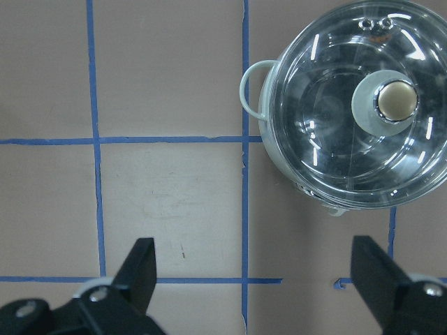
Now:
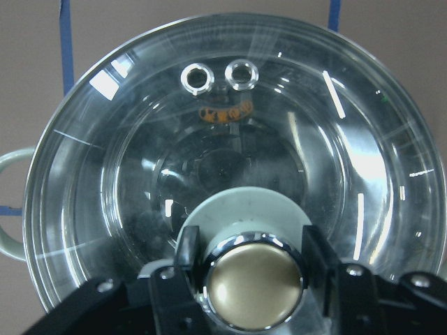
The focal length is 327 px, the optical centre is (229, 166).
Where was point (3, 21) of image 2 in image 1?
[209, 24]
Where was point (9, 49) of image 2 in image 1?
[212, 40]
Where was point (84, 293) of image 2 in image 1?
on the gripper
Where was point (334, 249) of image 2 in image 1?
on the gripper
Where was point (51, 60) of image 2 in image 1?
[235, 45]
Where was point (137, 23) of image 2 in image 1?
[285, 20]
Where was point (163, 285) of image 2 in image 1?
on the gripper
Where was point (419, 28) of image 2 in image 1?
out of view
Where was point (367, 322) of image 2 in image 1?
on the gripper
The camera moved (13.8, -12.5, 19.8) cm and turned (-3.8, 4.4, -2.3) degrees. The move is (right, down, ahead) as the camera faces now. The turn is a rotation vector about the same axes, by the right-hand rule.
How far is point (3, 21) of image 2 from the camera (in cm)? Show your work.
Match in image 1: (209, 24)
Lens distortion: small
Corrected for the turn = (209, 24) rotated by (3.8, -4.4, 2.3) degrees = (189, -5)
Shift in x = 189 - 3 = 186 px
Pixels from centre = 189 - 229 = -40 px
Depth = (focal length * move right - pixels from centre * move ahead) / shift = (327 * 13.8 - (-40) * 19.8) / 186 = (4512.6 - (-792)) / 186 = 5304.6 / 186 = 28.5 cm
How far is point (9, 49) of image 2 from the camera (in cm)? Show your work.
Match in image 1: (212, 40)
Lens distortion: small
Corrected for the turn = (212, 40) rotated by (3.8, -4.4, 2.3) degrees = (192, 12)
Shift in x = 192 - 9 = 183 px
Pixels from centre = 192 - 229 = -37 px
Depth = (focal length * move right - pixels from centre * move ahead) / shift = (327 * 13.8 - (-37) * 19.8) / 183 = (4512.6 - (-732.6)) / 183 = 5245.2 / 183 = 28.7 cm
